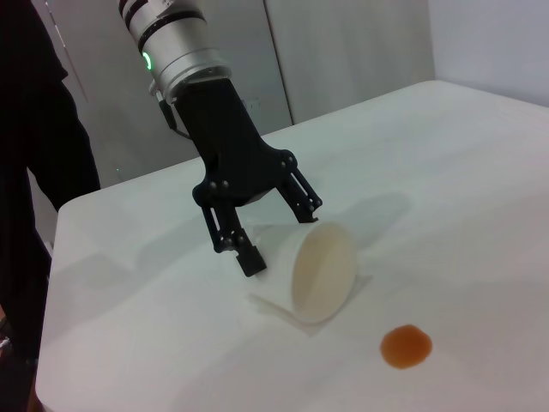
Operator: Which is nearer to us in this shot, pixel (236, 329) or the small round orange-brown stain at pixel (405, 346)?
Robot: small round orange-brown stain at pixel (405, 346)
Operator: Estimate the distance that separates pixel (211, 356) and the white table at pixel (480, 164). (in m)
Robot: 0.346
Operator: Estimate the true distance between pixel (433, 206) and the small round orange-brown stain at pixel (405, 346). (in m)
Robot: 0.187
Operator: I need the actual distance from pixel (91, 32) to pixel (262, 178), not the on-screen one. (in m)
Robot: 1.704
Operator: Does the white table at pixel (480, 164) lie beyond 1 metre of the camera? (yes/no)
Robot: No
